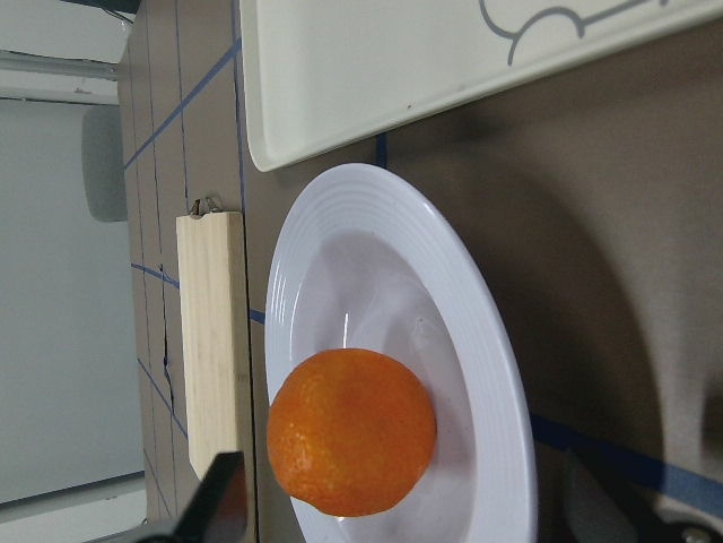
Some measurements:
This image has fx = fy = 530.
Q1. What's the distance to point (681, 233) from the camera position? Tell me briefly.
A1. It's 14.2 cm away.

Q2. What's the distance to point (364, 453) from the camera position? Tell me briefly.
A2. It's 20.1 cm away.

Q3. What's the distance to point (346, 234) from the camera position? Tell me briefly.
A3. It's 25.1 cm away.

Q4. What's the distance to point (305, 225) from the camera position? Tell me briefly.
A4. It's 28.0 cm away.

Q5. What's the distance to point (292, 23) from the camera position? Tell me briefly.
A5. It's 35.2 cm away.

